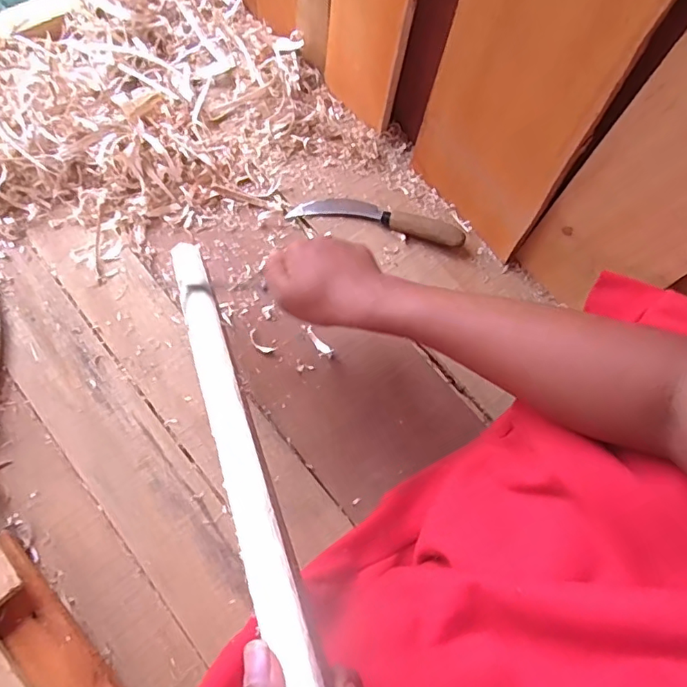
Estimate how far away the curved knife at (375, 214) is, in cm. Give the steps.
Edges: (295, 206), (466, 236)
Actual size parallel to the image plane ≈ 20.8 cm
Size in the image = √((466 − 295)² + (236 − 206)²) = 174 px
Focal length ≈ 520 px
Distance from the camera = focal length × actual size / size in the image = 520 × 20.8 / 174 = 62.2 cm
